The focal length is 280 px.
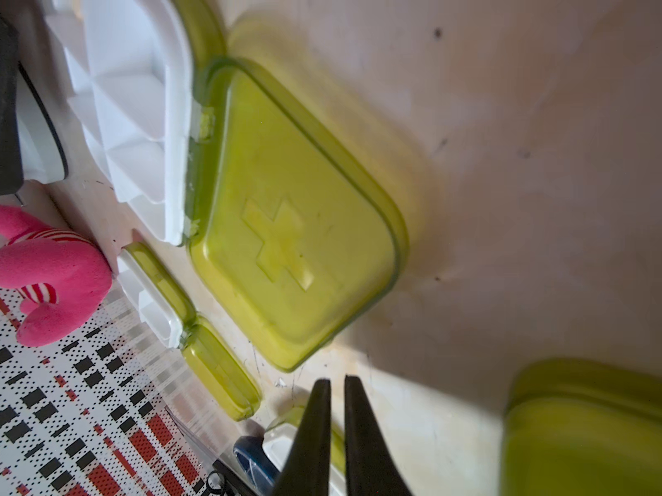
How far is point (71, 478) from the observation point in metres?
0.498

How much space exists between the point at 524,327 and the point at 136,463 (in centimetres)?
76.6

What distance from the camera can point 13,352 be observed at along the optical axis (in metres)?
0.456

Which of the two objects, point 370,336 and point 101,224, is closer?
point 370,336

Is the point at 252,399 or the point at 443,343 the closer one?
the point at 443,343

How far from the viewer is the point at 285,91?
0.070 m

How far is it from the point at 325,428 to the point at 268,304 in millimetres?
60

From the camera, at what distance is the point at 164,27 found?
0.067 meters

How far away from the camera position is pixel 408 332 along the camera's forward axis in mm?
86

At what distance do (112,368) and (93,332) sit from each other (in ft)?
0.243

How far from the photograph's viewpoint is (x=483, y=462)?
0.091 m

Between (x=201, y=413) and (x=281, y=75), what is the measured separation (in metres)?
0.411

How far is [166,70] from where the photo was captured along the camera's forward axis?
0.236 feet

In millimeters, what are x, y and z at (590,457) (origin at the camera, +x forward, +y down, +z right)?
(48, 34, 45)

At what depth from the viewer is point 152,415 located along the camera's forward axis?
1.921 ft

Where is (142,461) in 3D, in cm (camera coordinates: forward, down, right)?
(57.3, 40.5, -38.1)

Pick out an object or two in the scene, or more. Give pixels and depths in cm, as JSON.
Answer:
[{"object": "pink plush", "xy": [41, 274], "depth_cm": 25.4}, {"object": "cross-embossed lid", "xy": [296, 223], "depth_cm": 9.0}]

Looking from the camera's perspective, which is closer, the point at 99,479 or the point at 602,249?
the point at 602,249
